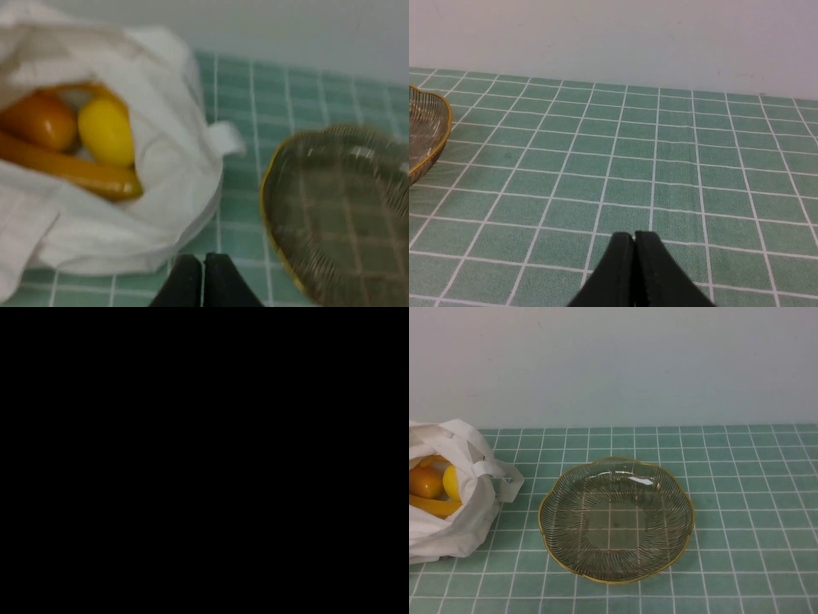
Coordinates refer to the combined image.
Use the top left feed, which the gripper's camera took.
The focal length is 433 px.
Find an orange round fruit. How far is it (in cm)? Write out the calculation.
Pixel: (39, 120)
Opposite edges: (12, 105), (75, 137)
Apparent span = √((75 - 12)² + (137 - 105)²) = 71 px
Physical span ≈ 6.2 cm
Depth = focal length · physical span / apparent span = 433 · 6.2 / 71 = 37.8 cm
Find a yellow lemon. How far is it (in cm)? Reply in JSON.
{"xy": [106, 131], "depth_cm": 38.3}
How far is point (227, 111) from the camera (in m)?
0.53
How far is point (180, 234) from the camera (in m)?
0.29
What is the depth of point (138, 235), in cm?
28.6
